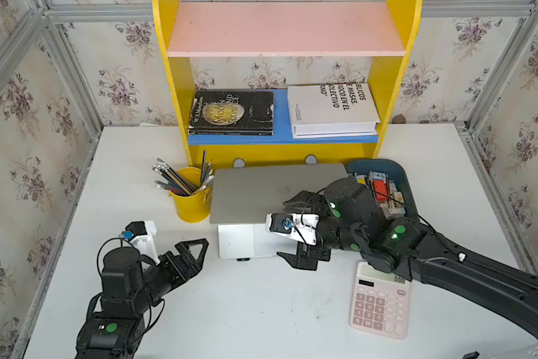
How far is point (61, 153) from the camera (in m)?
1.088
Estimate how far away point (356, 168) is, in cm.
105.5
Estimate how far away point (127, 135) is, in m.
1.234
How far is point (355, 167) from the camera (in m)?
1.049
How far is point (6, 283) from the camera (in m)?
0.848
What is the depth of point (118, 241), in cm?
71.6
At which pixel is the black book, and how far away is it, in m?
(250, 113), 1.036 m
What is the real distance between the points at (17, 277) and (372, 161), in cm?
90.2
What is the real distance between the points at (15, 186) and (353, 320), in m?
0.806
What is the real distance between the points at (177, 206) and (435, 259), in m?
0.655
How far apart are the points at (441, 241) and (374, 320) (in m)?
0.374
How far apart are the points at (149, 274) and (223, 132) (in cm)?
41.7
